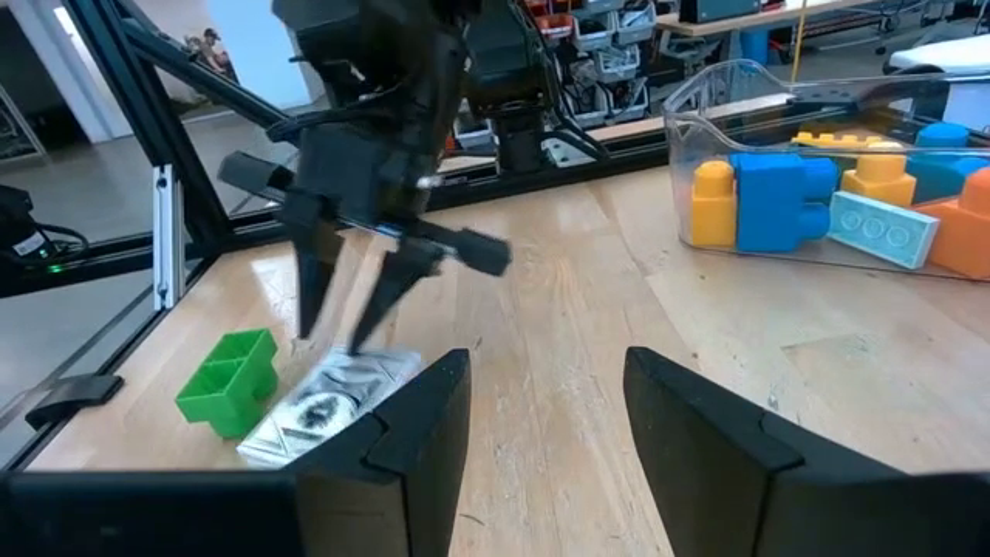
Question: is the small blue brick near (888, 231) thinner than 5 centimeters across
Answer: Yes.

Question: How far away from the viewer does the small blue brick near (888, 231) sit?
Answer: 31.4 centimeters.

